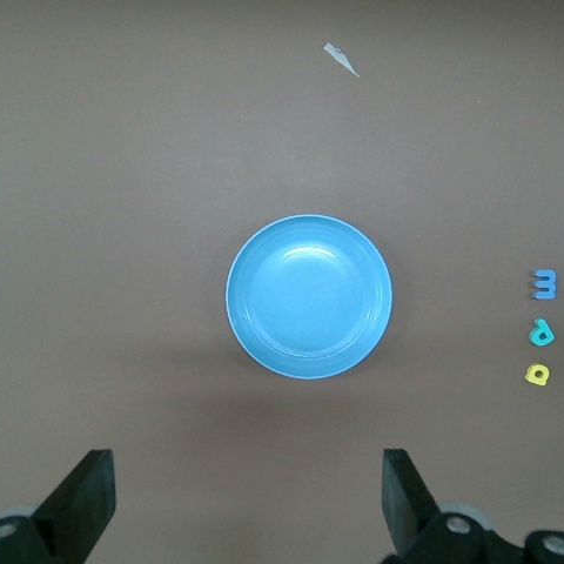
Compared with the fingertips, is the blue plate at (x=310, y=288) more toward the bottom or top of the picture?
top

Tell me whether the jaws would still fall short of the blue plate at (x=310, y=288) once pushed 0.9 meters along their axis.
no

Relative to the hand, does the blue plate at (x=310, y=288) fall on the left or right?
right

